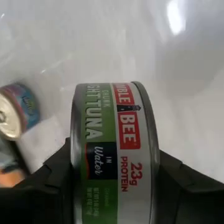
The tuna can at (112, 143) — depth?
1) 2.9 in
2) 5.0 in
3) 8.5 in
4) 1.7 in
1
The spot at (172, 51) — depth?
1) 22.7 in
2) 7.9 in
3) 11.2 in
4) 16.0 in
2
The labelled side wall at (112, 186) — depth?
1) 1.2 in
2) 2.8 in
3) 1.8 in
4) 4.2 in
2
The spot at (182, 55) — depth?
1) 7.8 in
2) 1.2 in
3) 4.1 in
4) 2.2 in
1
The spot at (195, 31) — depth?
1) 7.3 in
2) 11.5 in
1
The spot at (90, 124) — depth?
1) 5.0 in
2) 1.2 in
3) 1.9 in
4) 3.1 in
4
